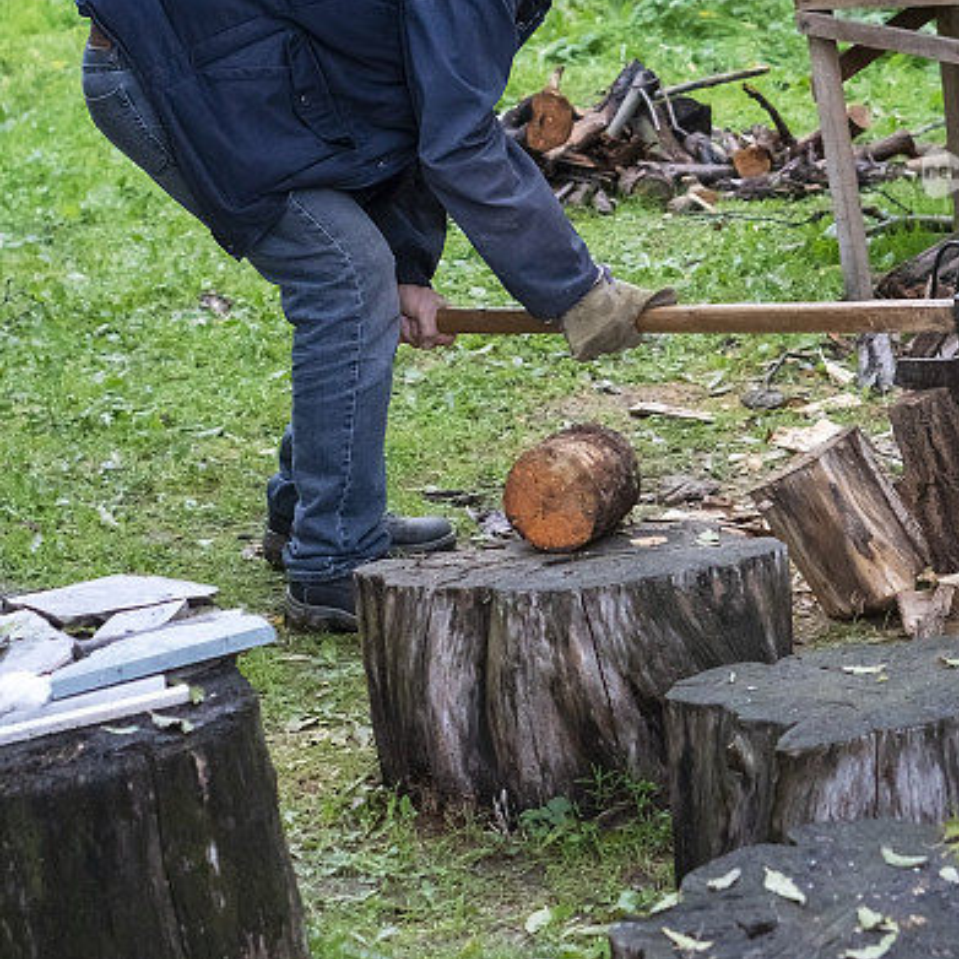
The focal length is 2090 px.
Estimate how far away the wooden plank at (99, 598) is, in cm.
370.7
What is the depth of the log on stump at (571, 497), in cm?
416.4
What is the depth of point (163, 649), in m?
3.22
